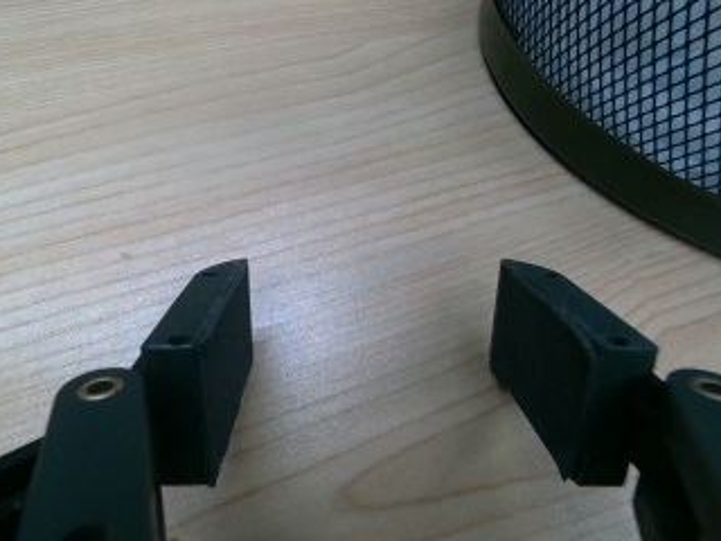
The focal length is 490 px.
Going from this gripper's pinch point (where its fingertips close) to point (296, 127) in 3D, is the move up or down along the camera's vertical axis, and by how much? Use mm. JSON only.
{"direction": "up", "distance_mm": 53}

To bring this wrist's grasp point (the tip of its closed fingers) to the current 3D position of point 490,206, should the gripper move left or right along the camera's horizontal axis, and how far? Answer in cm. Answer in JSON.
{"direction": "right", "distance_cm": 3.6}

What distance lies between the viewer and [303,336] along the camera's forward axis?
0.387 feet

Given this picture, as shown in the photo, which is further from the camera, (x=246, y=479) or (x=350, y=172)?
(x=350, y=172)

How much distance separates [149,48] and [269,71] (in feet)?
0.146

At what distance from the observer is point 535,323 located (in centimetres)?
8.4

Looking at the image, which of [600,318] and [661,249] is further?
[661,249]

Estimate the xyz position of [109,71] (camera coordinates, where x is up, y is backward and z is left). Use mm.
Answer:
(68, -160, 86)

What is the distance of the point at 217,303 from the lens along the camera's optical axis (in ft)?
0.253

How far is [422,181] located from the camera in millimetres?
146

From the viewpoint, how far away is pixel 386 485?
103mm

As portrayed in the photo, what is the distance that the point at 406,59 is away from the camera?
0.173m

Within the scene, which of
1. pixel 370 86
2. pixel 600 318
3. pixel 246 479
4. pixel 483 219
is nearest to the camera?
pixel 600 318

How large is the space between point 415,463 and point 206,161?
102mm

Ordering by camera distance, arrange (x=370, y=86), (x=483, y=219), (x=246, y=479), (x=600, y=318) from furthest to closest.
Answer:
(x=370, y=86)
(x=483, y=219)
(x=246, y=479)
(x=600, y=318)

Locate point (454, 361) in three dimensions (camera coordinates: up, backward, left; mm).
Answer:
(-22, -118, -22)

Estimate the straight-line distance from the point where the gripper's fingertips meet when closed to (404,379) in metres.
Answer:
0.020

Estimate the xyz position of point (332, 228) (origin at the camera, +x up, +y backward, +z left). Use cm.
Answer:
(1.1, -13.5, 0.8)

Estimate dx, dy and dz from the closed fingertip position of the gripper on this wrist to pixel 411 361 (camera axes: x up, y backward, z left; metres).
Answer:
(-0.014, -0.003, -0.011)

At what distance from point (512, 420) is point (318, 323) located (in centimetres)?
5.0

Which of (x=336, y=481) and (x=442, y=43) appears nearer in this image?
(x=336, y=481)

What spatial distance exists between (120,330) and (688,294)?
14.6cm

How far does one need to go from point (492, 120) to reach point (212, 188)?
9.1 cm

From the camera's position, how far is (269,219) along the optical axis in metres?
0.135

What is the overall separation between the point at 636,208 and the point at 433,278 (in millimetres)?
66

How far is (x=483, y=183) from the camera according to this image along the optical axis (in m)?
0.147

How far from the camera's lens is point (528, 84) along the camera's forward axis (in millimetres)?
155
